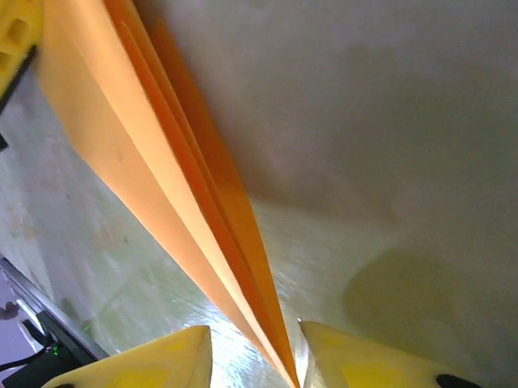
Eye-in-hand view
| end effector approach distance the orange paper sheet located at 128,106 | 1.3in |
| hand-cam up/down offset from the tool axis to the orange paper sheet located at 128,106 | up by 2.1in |
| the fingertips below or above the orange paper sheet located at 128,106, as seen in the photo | below |
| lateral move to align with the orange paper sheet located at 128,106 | left by 1.3in |
